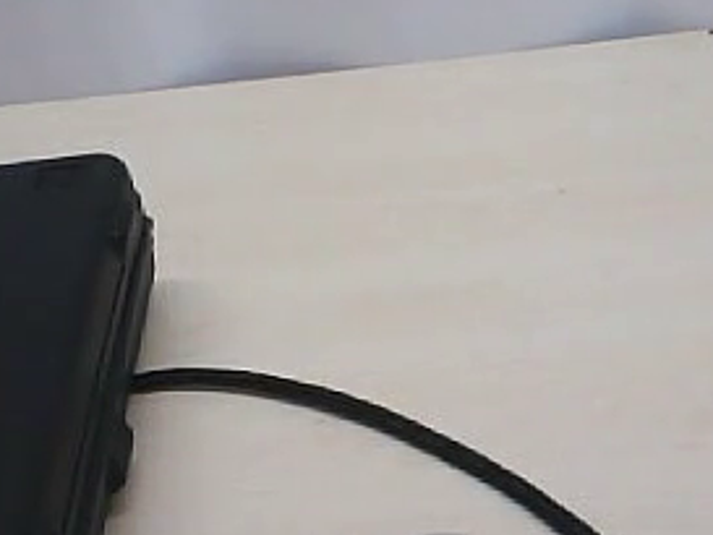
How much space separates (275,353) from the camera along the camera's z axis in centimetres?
49.3

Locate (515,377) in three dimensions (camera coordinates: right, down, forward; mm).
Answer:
(57, 39, 461)

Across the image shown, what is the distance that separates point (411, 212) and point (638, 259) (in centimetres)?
10.7

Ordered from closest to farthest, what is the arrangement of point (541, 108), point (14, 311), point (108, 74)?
point (14, 311) < point (541, 108) < point (108, 74)

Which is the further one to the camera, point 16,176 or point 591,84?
point 591,84

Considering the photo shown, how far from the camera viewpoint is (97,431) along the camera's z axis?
15.30 inches

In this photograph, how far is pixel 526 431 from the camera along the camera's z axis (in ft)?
1.423

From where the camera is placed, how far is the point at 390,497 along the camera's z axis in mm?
414

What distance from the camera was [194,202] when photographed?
1.997 feet

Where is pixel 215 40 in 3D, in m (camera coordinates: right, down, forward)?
(-0.078, -0.126, 0.723)

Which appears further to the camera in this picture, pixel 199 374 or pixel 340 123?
pixel 340 123

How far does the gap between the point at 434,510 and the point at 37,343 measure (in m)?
0.135

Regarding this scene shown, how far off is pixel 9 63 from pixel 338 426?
0.383 m

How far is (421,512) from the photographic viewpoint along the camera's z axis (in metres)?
0.406

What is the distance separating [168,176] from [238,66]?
0.119 meters

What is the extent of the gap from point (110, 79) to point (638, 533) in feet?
1.498

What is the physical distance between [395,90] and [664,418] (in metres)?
0.312

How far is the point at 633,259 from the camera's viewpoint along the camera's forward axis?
52.1cm

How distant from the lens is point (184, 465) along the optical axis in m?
0.440

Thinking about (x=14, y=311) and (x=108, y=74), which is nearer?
(x=14, y=311)

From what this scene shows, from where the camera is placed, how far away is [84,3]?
71.3cm

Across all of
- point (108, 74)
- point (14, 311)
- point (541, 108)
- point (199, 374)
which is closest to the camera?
point (14, 311)

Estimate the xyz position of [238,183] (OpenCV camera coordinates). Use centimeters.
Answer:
(-5.6, -4.0, 61.9)
